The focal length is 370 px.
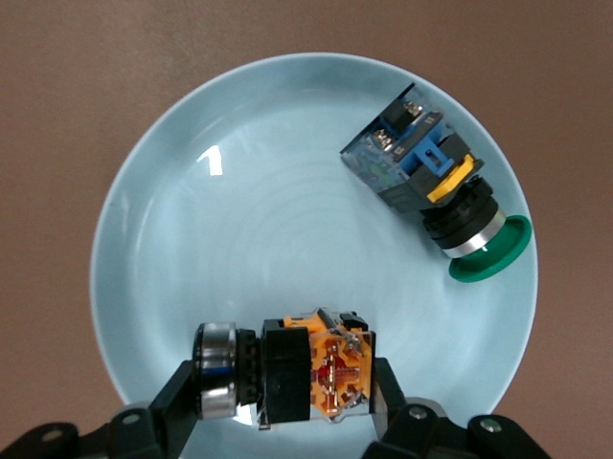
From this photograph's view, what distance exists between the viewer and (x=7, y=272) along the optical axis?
154 mm

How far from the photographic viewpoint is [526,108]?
0.598 feet

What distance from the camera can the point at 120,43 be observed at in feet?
0.520

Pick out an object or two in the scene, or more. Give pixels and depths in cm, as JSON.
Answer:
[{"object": "orange switch", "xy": [331, 368], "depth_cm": 13.1}]

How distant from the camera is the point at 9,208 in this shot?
154 mm

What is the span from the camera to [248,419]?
0.534ft

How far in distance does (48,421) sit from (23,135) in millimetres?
122

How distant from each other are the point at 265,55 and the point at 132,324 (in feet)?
0.428

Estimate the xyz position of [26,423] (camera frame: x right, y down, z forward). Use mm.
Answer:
(-120, 80, 156)

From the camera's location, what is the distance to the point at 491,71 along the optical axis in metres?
0.180

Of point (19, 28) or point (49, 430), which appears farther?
point (19, 28)

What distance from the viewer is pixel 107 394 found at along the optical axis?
0.525 feet

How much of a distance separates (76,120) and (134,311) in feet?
0.280

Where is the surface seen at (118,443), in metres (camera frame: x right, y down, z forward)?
(-0.051, 0.056, 0.098)

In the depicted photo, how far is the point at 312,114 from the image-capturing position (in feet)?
0.542

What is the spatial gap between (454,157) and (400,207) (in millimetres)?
31

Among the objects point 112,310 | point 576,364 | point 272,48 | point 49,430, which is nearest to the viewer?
point 49,430

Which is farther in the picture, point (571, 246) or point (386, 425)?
point (571, 246)
